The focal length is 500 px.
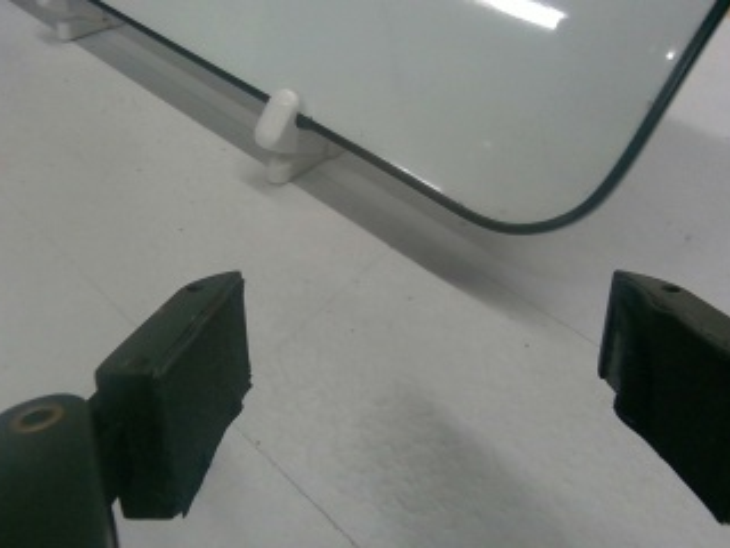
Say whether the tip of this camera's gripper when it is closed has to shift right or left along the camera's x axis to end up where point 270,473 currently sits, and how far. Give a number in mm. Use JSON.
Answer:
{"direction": "left", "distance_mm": 37}

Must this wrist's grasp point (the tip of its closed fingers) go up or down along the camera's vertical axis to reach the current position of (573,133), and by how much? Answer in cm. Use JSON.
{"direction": "up", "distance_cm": 4.8}

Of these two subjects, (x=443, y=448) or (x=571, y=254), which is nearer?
(x=443, y=448)

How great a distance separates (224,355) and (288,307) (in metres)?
0.075

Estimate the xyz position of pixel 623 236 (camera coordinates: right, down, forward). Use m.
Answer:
(0.100, -0.015, 0.187)

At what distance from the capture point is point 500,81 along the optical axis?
148 millimetres

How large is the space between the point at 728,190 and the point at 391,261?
0.153 metres

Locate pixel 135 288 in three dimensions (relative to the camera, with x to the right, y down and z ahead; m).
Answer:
(-0.076, 0.005, 0.166)

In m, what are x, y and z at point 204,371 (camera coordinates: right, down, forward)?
(-0.025, 0.015, 0.079)

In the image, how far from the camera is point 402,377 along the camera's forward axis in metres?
0.147

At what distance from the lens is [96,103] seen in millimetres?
233

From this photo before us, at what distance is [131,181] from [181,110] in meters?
0.050

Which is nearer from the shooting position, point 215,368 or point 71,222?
point 215,368

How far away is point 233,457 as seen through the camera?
0.429 feet

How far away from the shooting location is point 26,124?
0.221 meters

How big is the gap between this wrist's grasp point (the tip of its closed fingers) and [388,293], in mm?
55

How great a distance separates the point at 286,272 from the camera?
17.2 centimetres

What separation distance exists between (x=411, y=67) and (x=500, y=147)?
41 mm

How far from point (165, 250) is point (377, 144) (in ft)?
0.273

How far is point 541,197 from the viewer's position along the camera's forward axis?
144 millimetres

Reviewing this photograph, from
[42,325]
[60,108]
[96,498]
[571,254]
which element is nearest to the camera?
[96,498]

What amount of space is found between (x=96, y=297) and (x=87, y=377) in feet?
0.096

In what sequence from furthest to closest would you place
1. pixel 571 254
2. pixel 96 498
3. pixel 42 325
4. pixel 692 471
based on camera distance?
pixel 571 254 → pixel 42 325 → pixel 692 471 → pixel 96 498

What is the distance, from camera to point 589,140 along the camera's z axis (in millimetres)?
137

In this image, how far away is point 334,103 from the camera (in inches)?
6.92

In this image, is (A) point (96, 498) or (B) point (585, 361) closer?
(A) point (96, 498)

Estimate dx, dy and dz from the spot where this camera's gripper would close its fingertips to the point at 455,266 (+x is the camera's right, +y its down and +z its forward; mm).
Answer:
(20, -11, 63)
